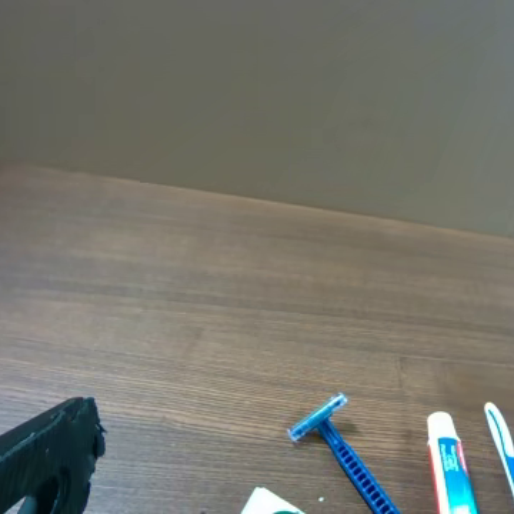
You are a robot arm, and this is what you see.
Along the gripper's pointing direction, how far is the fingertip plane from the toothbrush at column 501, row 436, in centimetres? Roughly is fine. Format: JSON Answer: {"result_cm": 16}
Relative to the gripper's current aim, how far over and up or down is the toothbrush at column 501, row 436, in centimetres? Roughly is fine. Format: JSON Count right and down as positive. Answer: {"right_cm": 12, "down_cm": 17}
